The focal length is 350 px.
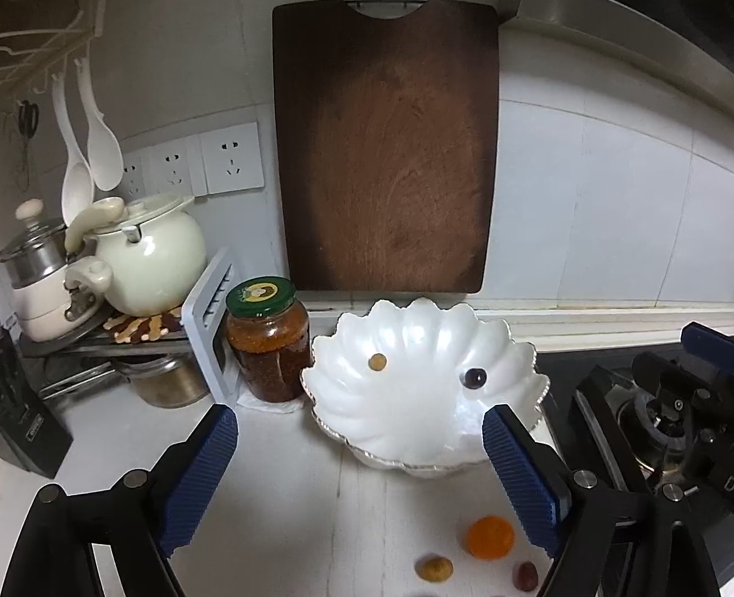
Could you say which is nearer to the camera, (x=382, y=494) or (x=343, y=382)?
(x=382, y=494)

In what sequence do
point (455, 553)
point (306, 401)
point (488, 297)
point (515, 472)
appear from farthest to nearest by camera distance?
point (488, 297) → point (306, 401) → point (455, 553) → point (515, 472)

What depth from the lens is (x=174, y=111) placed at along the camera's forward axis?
0.38 m

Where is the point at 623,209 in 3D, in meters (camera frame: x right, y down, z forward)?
(0.410, -0.146, 0.428)

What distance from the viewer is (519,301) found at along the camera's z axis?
0.52 metres

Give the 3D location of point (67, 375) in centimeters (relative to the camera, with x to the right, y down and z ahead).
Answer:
(-45.4, 11.2, 36.9)

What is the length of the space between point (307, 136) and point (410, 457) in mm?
386

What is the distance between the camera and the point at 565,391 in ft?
1.38

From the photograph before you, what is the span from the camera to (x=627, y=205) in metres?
0.42

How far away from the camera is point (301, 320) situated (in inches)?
15.92

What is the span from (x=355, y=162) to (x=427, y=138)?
91 mm

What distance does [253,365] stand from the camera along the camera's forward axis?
15.20 inches

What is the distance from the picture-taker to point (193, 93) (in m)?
0.37

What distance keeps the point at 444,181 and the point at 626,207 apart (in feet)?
1.05

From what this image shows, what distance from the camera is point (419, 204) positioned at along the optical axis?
41.9 cm

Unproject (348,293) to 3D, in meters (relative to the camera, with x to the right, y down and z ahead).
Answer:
(-0.028, -0.007, 0.524)

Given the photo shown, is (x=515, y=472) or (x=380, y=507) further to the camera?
(x=380, y=507)

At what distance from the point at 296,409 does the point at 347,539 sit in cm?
18.6

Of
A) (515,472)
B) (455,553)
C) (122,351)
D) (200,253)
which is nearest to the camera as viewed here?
(515,472)

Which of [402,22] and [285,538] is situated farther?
[402,22]

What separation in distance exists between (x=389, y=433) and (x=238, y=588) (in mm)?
241

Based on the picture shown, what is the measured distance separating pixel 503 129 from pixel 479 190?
9.5 cm

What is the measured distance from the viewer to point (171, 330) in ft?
1.16
